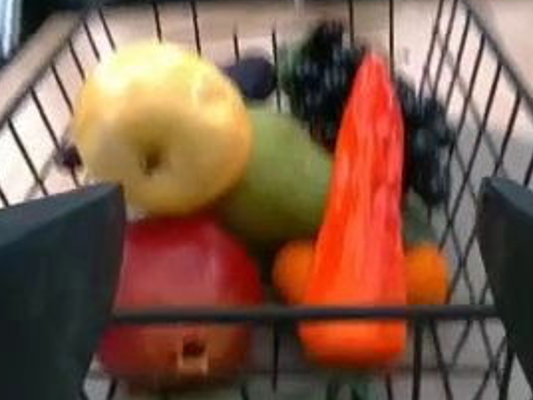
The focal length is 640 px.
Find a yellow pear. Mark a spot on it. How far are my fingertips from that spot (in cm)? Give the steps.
Where the fingertips would meet: pixel (306, 215), depth ~ 10.9 cm
Yellow pear: pixel (160, 108), depth ~ 26.3 cm
Ahead = object depth - fingertip depth = 26.3 - 10.9 = 15.4 cm
Right of the fingertips ~ -4.5 cm
Down from the fingertips ~ -1.8 cm
Distance = sqrt(ahead**2 + right**2 + down**2) = sqrt(15.4**2 + (-4.5)**2 + (-1.8)**2) = 16.1 cm
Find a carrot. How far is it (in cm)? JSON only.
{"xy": [358, 257], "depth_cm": 25.9}
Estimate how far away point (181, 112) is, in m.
0.26
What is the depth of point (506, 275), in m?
0.10
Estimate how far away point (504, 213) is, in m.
0.10
